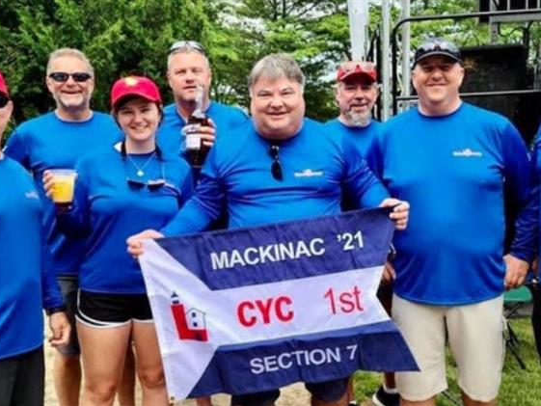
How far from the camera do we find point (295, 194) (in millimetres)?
3209

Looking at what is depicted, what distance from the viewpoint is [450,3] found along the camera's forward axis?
2457cm

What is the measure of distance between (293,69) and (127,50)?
1557 cm

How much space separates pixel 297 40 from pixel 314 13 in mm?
2119

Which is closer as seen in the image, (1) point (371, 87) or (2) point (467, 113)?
(2) point (467, 113)

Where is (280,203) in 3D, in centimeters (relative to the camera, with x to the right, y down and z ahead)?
(5, 0, 321)

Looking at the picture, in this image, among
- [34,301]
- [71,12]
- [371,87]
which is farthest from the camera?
[71,12]

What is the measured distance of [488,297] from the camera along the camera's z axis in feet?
11.2

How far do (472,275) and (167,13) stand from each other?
16309 millimetres

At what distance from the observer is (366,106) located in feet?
14.4

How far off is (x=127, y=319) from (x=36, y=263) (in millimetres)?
705

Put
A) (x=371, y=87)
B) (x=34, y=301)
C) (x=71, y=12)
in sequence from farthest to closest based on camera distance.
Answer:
(x=71, y=12) → (x=371, y=87) → (x=34, y=301)

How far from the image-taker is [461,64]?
3.43m

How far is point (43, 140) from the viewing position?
13.4ft

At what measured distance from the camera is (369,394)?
5186 mm

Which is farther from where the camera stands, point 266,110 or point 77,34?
point 77,34

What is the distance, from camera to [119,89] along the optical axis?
142 inches

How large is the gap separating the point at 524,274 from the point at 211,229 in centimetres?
170

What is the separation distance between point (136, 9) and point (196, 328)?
16.0 metres

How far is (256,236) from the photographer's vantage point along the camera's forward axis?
3176 millimetres

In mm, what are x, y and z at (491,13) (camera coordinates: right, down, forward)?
(1665, -1433, 5032)

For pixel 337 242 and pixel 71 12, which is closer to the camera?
pixel 337 242

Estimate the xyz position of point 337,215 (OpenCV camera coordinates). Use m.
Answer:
(0.32, 0.06, 3.19)
